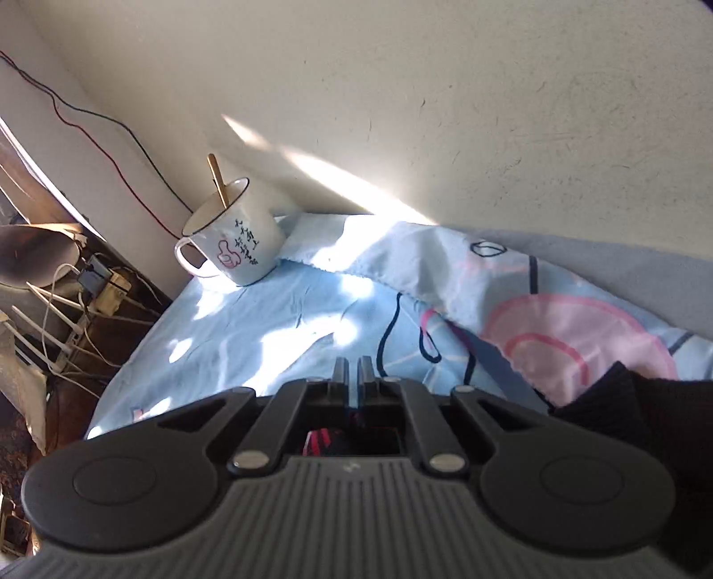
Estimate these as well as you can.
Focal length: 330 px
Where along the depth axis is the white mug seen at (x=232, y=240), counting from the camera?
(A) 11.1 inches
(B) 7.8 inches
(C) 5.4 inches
A
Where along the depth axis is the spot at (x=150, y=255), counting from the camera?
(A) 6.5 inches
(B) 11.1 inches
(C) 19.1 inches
C
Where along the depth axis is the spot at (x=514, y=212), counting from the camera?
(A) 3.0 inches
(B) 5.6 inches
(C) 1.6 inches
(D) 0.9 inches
B
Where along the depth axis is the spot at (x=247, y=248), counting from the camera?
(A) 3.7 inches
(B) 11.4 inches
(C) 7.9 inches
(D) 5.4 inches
B
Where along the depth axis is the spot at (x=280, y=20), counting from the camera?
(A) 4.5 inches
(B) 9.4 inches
A
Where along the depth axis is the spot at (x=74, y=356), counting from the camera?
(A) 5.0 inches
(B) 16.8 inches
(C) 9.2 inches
B
